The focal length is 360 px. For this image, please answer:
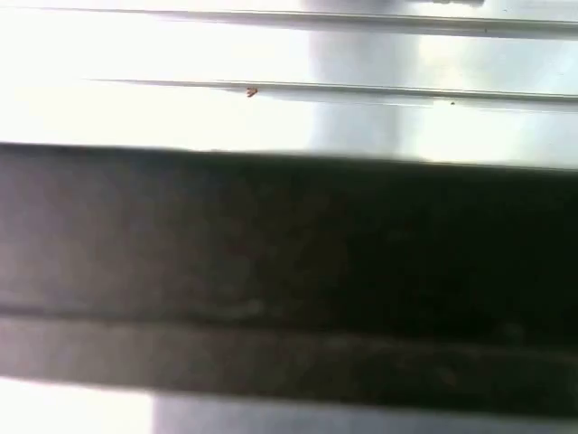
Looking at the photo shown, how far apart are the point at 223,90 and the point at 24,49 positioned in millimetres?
111

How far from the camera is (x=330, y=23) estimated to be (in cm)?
19.4

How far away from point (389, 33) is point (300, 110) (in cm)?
6.4

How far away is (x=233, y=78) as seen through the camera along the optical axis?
19.4 centimetres

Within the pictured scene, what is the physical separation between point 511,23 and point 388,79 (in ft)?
0.235

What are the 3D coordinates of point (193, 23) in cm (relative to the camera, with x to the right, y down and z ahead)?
(-5.2, -10.9, 19.5)

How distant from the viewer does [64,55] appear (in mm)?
194

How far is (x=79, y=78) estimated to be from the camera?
19.4 cm

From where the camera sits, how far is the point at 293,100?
0.636 ft

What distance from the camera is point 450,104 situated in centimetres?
18.9

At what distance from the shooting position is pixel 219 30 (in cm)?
19.5

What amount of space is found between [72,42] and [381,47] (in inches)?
6.65

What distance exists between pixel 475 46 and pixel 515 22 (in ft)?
0.081

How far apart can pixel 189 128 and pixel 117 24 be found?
0.070 m

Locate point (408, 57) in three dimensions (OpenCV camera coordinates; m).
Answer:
(0.065, -0.088, 0.191)

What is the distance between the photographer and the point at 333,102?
0.193 m

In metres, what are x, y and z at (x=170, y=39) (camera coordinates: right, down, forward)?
(-0.064, -0.100, 0.195)

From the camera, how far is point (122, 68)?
0.638 ft
